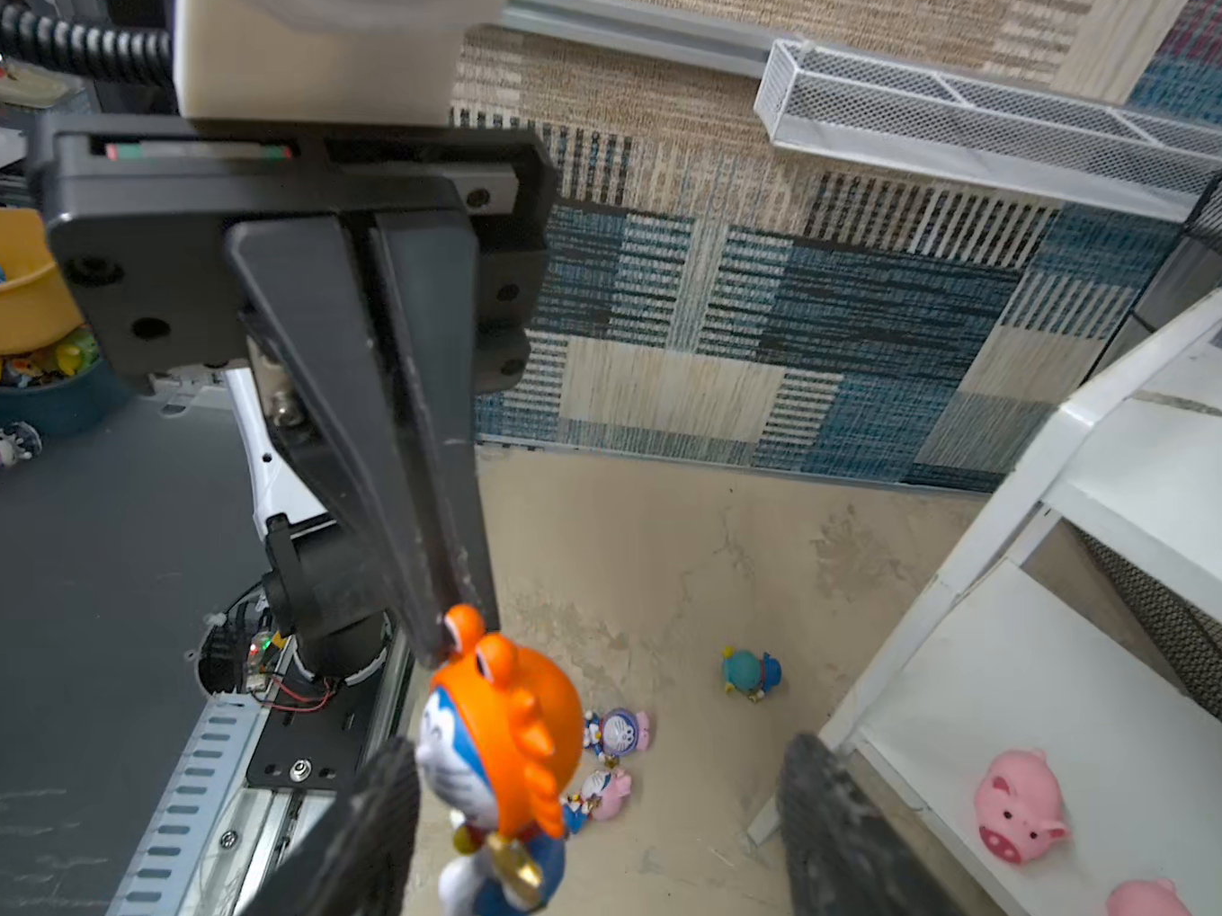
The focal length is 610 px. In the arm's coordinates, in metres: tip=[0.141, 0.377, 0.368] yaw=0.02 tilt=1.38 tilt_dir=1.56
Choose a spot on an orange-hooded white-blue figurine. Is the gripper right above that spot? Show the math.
Orange-hooded white-blue figurine: pixel (503, 742)
Where the gripper would land: (588, 796)
Error right in the picture ≈ -0.014 m
Error up in the picture ≈ 0.002 m
Picture right, in the arm's axes = (cos(yaw), sin(yaw)) = (cos(0.02), sin(0.02)) = (1.000, 0.020)
Picture up, in the arm's axes = (-sin(yaw), cos(yaw)) = (-0.020, 1.000)
Move = error right × picture right + error up × picture up = -0.014 × (1.000, 0.020) + 0.002 × (-0.020, 1.000) = (-0.014, 0.002) m
New position = tip + move = (0.141, 0.377) + (-0.014, 0.002) = (0.127, 0.379) m
Distance to move = √((-0.014)² + 0.002²) = 0.014 m
Lined up (within 0.02 m)? 0.014 < 0.02, so yes
